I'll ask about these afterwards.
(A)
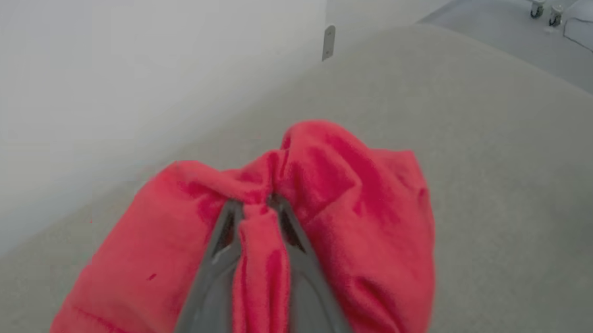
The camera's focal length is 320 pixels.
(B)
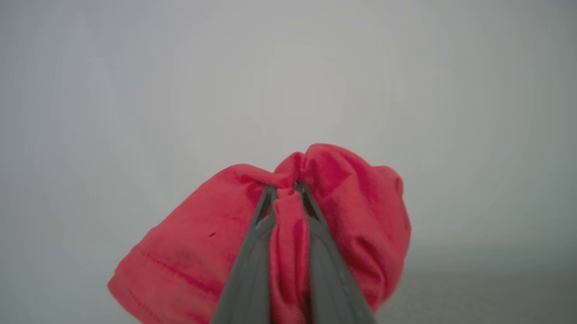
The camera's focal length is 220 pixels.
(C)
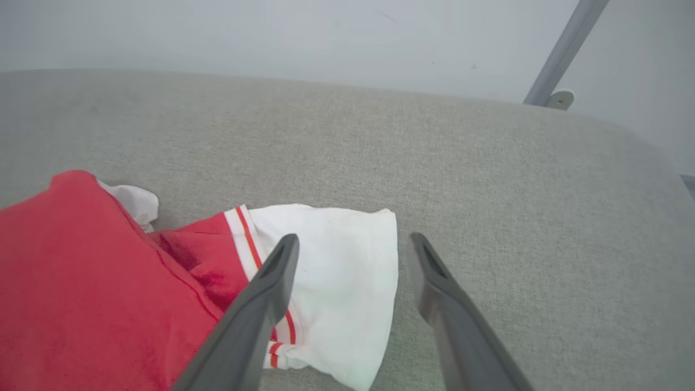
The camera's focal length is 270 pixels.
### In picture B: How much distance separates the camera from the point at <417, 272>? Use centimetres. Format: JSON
{"result_cm": 42.1}

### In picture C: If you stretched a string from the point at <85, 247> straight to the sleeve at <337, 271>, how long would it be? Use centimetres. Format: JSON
{"result_cm": 17.6}

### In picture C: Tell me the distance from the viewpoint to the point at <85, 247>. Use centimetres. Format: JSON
{"result_cm": 18.0}

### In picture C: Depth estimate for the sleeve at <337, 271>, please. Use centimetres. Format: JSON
{"result_cm": 19.3}

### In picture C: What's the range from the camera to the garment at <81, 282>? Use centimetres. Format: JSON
{"result_cm": 16.7}

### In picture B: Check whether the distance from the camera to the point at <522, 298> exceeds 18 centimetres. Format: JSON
{"result": true}

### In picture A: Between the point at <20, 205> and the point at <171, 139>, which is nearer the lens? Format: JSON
{"result": "point at <20, 205>"}

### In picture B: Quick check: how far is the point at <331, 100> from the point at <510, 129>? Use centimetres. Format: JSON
{"result_cm": 31.0}

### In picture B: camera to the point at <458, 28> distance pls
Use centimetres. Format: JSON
{"result_cm": 32.2}

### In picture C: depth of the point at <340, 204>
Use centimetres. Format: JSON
{"result_cm": 23.7}

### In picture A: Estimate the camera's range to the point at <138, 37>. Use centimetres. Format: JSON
{"result_cm": 40.6}

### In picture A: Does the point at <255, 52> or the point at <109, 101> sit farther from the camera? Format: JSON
{"result": "point at <255, 52>"}

